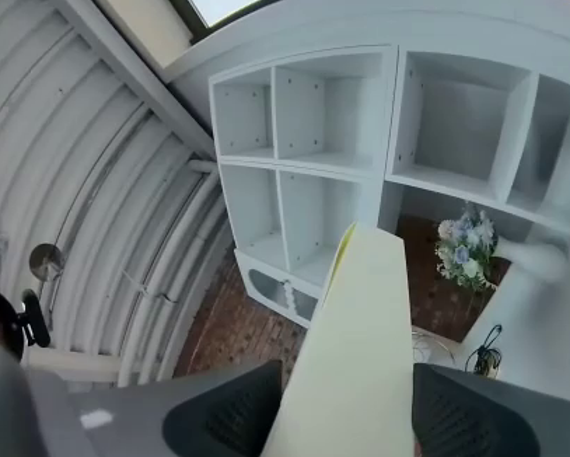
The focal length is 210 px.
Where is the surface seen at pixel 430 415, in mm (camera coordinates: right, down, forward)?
(50, 70, 47)

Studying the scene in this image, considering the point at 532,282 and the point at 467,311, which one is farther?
the point at 467,311

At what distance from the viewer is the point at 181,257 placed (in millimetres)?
1491

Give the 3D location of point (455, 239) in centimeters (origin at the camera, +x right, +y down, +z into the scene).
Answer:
(40.9, 1.4, 40.3)

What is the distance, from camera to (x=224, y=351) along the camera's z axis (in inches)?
52.77

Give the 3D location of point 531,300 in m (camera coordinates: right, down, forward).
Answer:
(0.669, 0.182, 0.305)

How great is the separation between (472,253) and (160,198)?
1894 mm

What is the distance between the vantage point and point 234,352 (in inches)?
51.07

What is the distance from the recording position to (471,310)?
708 millimetres

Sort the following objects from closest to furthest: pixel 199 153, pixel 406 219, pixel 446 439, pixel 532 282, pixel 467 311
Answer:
pixel 446 439 < pixel 532 282 < pixel 467 311 < pixel 406 219 < pixel 199 153

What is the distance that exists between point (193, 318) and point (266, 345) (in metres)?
0.741

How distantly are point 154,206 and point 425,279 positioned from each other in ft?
6.230

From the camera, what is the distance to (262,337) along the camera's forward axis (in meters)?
1.245

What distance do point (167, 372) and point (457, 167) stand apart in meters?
2.263

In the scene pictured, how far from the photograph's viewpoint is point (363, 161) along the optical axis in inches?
22.18

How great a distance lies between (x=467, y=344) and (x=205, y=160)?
2.077 meters

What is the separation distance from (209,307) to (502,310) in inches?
70.18

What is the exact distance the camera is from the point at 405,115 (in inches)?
14.97

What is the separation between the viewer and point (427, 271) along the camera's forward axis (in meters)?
0.914

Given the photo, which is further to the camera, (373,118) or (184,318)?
(184,318)

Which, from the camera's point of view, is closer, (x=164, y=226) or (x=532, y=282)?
(x=532, y=282)

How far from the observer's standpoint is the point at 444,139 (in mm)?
574

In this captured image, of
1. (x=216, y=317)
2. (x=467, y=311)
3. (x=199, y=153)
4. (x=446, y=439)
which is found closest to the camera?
(x=446, y=439)
